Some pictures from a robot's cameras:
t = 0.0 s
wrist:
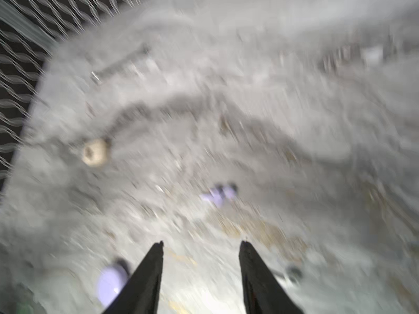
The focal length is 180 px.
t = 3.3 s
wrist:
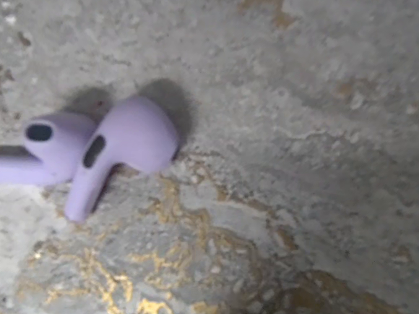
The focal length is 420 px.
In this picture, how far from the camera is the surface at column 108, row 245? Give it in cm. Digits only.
10.3
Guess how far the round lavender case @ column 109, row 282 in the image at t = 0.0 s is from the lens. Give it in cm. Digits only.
24.8
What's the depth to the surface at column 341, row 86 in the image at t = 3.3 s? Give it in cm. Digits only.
9.2
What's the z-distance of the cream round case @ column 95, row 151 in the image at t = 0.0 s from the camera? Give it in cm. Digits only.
32.7
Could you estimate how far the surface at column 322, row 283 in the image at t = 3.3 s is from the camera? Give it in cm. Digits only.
9.3
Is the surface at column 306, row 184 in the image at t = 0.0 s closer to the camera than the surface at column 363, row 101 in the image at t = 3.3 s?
no
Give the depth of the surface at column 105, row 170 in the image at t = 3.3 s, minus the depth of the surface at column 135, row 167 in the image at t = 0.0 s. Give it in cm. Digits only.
-21.8
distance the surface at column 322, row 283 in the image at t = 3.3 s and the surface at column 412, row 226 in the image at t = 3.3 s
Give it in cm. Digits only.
2.4
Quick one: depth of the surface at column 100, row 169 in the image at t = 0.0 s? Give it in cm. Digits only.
34.1
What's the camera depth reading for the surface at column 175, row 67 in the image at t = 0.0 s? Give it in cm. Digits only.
33.6
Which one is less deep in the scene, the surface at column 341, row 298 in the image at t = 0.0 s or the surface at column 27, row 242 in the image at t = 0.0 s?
surface at column 341, row 298 in the image at t = 0.0 s
